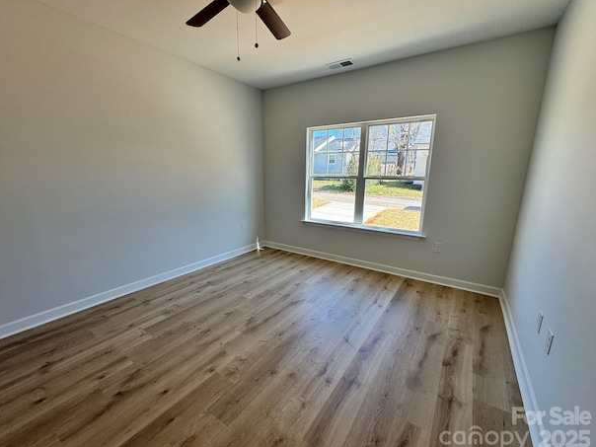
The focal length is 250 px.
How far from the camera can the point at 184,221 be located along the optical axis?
10.7 ft

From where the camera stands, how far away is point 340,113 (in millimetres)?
3444

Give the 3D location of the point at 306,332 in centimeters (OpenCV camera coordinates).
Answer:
(7, 93, 213)

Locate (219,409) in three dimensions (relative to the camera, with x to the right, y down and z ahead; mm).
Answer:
(-452, 1070, 1423)

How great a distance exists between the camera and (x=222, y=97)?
11.5 feet

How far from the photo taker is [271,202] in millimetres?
4363

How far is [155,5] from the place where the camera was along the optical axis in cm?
201

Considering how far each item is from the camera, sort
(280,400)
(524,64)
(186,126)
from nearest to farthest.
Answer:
1. (280,400)
2. (524,64)
3. (186,126)

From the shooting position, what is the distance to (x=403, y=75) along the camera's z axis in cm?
295

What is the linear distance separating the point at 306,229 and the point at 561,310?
305cm

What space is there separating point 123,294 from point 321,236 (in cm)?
262

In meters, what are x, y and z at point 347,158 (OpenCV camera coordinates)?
(0.71, -0.93, 3.59)

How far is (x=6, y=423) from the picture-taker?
51.9 inches

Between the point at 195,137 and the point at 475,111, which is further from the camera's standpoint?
the point at 195,137

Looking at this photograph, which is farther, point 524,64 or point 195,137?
point 195,137

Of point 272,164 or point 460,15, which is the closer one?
point 460,15

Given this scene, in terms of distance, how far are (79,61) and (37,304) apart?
2.16 meters

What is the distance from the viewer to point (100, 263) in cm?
252

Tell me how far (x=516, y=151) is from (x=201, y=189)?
359 centimetres

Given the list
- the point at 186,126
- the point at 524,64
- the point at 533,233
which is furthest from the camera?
the point at 186,126

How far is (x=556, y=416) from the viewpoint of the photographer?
3.70ft

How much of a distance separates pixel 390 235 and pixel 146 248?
300 cm

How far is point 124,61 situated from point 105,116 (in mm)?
601
